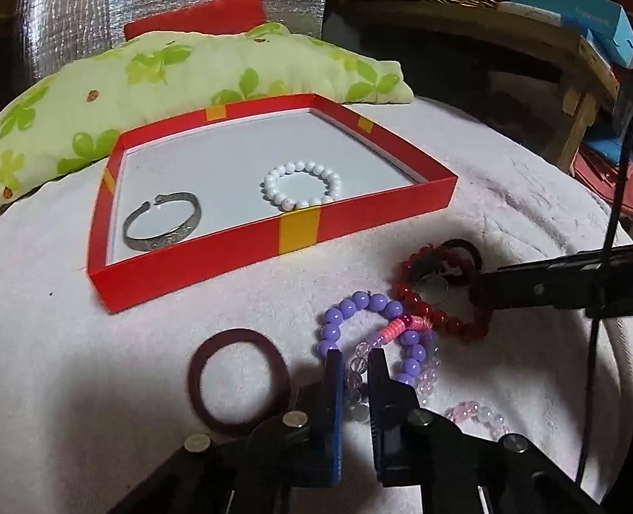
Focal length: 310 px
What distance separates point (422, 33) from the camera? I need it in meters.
0.880 meters
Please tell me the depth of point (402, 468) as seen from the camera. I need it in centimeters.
6.2 centimeters
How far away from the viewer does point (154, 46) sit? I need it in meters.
0.391 meters
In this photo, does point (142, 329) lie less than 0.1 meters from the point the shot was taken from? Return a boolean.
false
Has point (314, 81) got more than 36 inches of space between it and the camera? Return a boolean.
false
